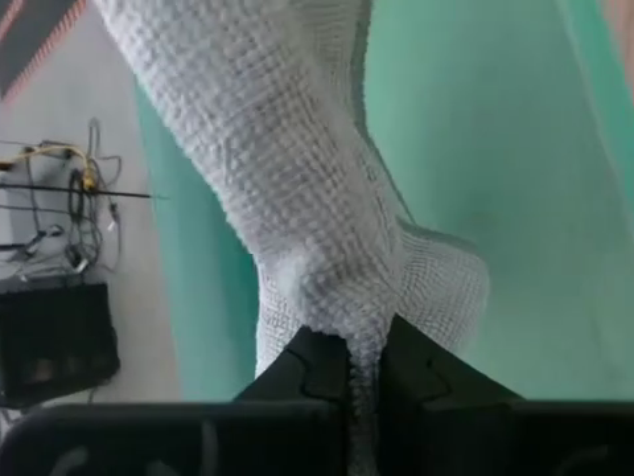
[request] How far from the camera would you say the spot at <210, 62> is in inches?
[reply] The spot at <210, 62> appears at a camera distance of 2.9 inches.
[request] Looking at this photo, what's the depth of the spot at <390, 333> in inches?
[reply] As far as I can tell, the spot at <390, 333> is 3.2 inches from the camera.
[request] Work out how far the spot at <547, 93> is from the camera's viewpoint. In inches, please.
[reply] Along the camera's viewing axis, the spot at <547, 93> is 6.2 inches out.
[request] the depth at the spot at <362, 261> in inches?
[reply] Looking through the camera, the spot at <362, 261> is about 3.4 inches away.
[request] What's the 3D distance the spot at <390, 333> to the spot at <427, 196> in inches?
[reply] In the real scene, the spot at <390, 333> and the spot at <427, 196> are separated by 4.6 inches, point to point.
